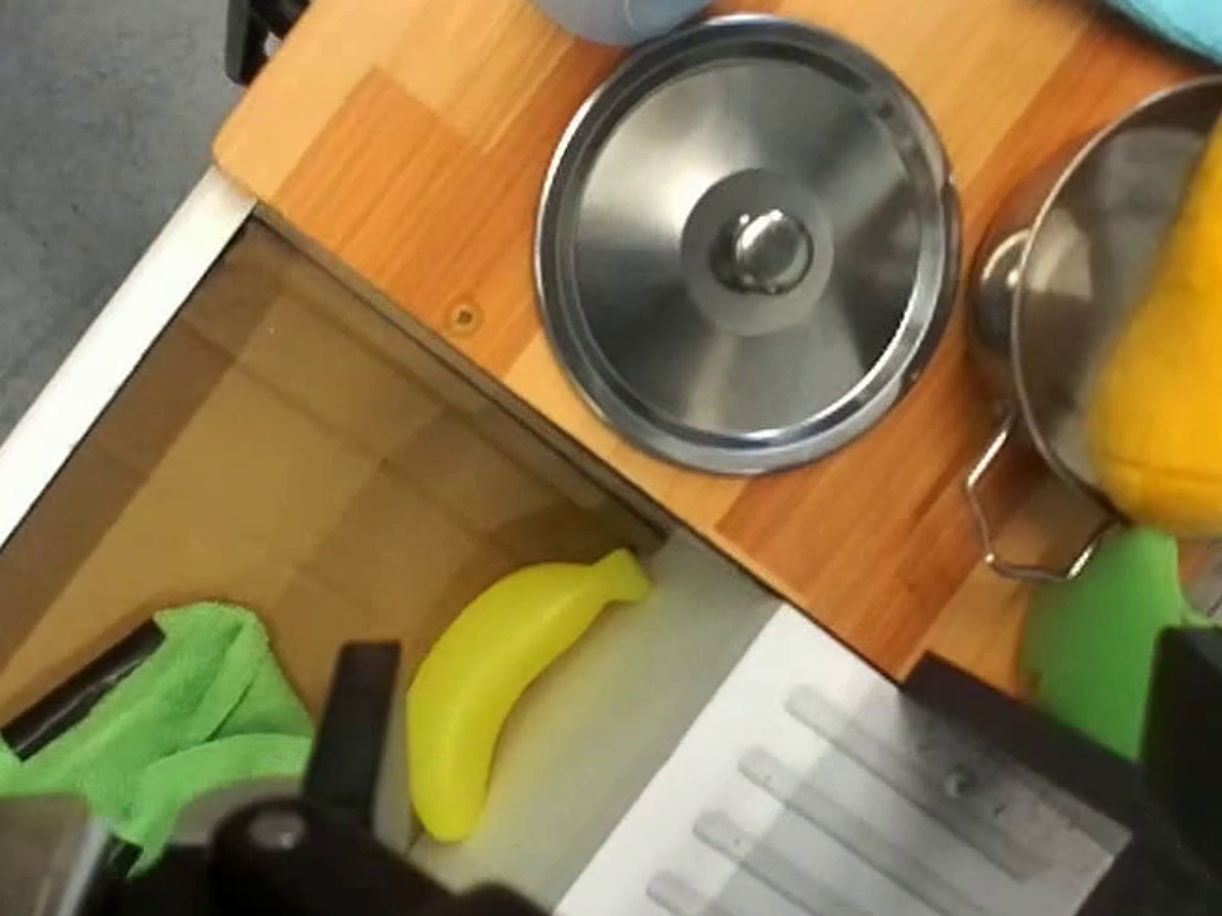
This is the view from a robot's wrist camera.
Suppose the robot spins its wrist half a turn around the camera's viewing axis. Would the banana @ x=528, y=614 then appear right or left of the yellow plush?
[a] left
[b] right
b
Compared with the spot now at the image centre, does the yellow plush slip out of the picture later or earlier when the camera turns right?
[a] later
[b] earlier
a
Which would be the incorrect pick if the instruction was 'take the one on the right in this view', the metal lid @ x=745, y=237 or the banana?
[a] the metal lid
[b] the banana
b
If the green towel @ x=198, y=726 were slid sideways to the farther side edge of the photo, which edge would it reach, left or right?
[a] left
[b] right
b
